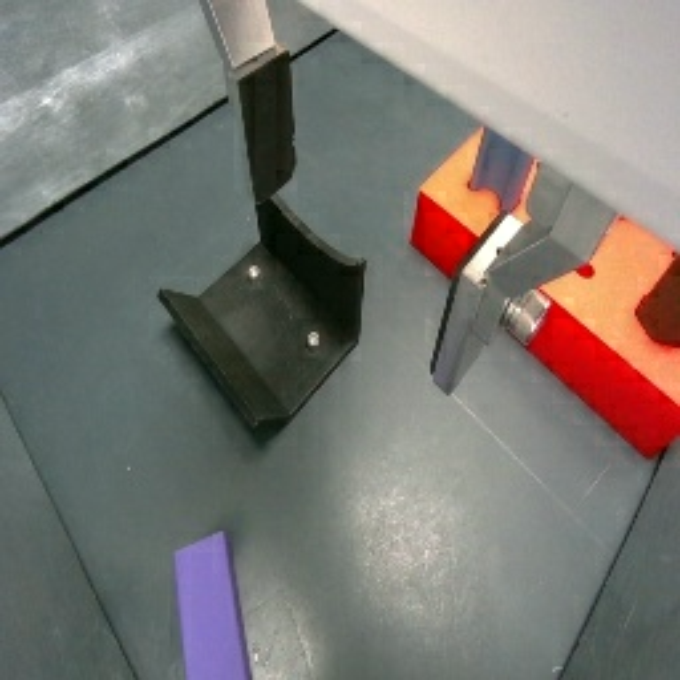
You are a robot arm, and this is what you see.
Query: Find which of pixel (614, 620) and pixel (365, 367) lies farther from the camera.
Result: Pixel (365, 367) sits farther back.
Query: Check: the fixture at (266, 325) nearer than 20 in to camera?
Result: yes
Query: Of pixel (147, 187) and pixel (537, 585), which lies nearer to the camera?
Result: Pixel (537, 585) is the nearer one.
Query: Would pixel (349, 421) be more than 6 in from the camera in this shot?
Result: yes
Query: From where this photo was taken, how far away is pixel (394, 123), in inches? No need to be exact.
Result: 19 in, roughly.
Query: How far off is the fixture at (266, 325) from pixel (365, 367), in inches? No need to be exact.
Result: They're about 3 in apart.
